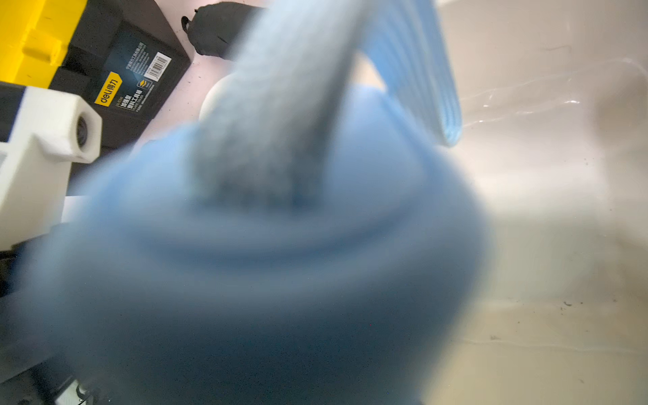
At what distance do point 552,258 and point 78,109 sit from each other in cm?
36.2

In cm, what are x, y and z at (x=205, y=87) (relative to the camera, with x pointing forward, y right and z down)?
(34.6, -17.6, -15.8)

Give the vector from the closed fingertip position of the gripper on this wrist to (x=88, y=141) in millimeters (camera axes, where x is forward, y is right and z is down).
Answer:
(53, -154, -85)

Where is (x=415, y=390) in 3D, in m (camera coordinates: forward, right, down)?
(0.141, 0.059, 0.112)

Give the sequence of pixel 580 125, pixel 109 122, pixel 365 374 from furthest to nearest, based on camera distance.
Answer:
pixel 109 122
pixel 580 125
pixel 365 374

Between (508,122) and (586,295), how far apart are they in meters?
0.148

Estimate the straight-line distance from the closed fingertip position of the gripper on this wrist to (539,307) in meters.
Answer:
0.219

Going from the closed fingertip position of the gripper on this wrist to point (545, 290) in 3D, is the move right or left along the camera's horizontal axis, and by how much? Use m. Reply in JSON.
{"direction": "right", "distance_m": 0.194}

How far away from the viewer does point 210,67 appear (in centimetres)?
34.1

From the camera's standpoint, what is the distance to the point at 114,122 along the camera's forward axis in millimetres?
350

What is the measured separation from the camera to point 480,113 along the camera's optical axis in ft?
0.696

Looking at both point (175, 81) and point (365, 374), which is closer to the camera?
point (365, 374)

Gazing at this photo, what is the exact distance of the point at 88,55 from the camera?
0.868 feet

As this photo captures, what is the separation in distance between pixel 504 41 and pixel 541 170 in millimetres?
113

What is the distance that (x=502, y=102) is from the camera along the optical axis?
206mm

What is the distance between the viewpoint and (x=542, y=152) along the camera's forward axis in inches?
7.71

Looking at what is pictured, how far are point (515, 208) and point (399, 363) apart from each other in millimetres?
171

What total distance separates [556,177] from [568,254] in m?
0.061

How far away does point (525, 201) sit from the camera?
0.200m

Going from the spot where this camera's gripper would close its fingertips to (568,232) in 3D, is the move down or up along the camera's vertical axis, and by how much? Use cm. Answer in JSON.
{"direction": "up", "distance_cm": 2.4}

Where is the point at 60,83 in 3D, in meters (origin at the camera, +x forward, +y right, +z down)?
(0.266, -0.306, -0.125)

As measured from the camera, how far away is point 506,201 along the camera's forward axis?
0.206 m

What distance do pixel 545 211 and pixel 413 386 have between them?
177 millimetres

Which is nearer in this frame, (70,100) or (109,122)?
(70,100)

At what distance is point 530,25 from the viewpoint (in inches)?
7.73

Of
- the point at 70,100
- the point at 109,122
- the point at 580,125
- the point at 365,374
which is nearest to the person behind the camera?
the point at 365,374
